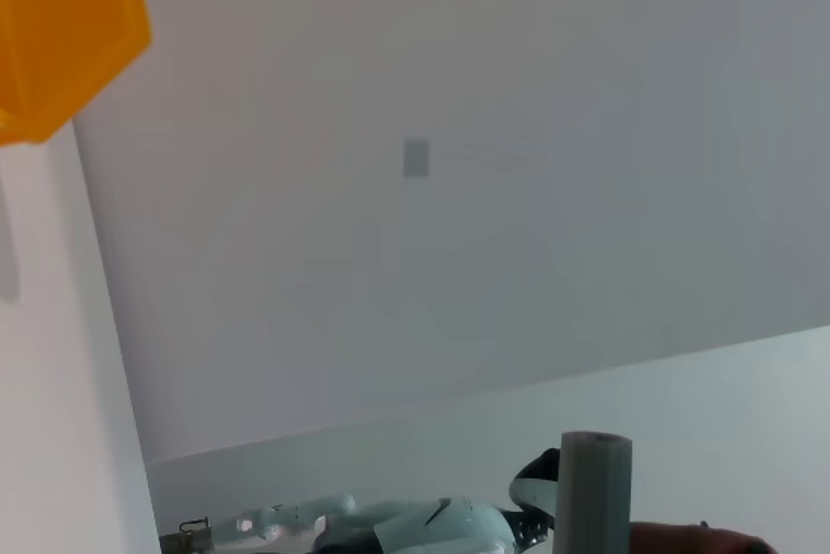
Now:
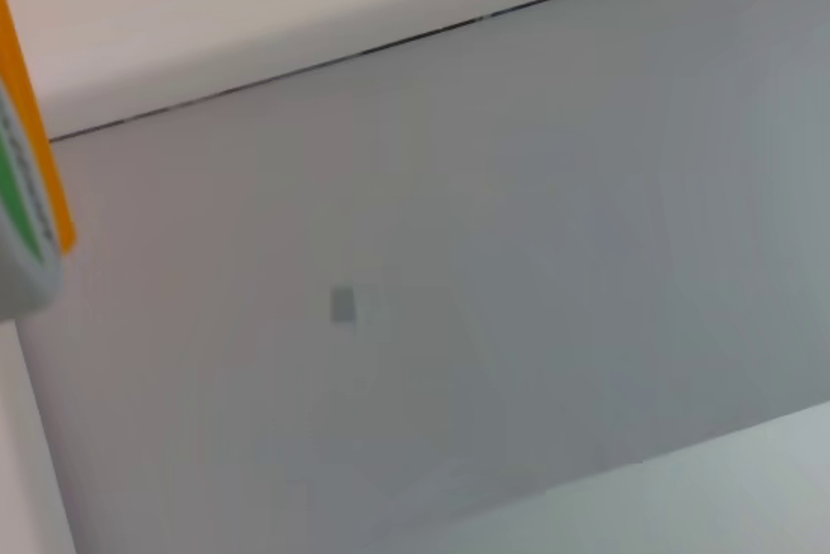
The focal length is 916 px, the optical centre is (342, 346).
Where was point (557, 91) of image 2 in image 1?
out of view
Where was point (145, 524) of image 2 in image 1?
[195, 359]
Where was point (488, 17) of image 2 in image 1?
out of view
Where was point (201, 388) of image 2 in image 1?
[261, 230]
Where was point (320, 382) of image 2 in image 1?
[383, 236]
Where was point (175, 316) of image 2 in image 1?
[241, 151]
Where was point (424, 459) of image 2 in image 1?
[481, 326]
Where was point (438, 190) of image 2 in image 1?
[531, 41]
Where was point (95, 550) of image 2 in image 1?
[145, 379]
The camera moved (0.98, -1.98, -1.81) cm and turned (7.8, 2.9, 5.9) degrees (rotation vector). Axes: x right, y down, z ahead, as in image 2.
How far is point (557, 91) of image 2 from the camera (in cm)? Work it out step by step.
Same point in image 1: out of view, so can't triangulate
Estimated depth ~ 81.6 cm
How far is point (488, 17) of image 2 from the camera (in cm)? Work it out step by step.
Same point in image 1: out of view, so can't triangulate
Estimated depth ~ 81.9 cm
